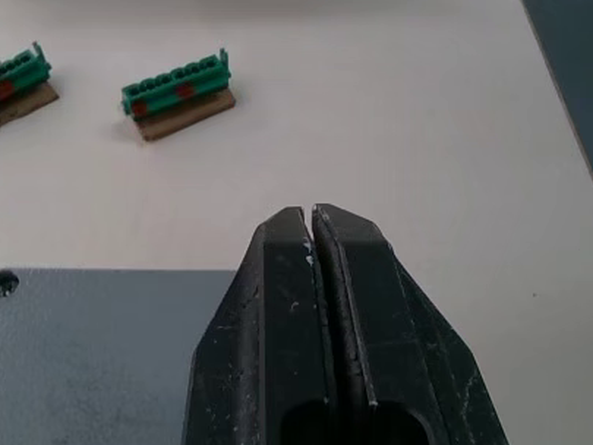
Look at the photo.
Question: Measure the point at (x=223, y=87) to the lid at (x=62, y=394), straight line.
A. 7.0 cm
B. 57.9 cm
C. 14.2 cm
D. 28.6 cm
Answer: C

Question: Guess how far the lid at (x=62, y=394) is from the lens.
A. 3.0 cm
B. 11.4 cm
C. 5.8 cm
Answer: B

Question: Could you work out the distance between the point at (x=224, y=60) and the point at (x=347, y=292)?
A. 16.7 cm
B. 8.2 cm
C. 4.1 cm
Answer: A

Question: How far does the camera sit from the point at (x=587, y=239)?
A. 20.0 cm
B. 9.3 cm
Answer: A

